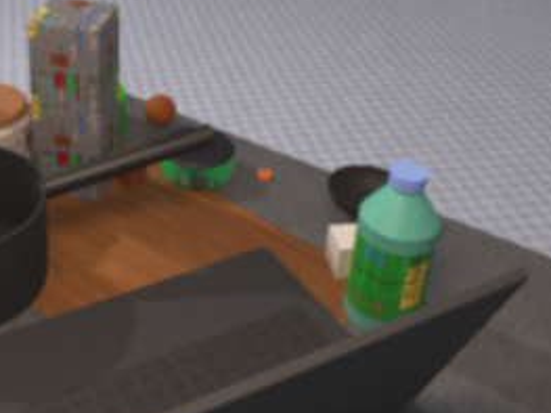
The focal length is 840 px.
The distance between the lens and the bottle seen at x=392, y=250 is 734 mm.
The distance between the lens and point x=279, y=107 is 2391 mm.
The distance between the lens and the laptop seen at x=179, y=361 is 717 mm.
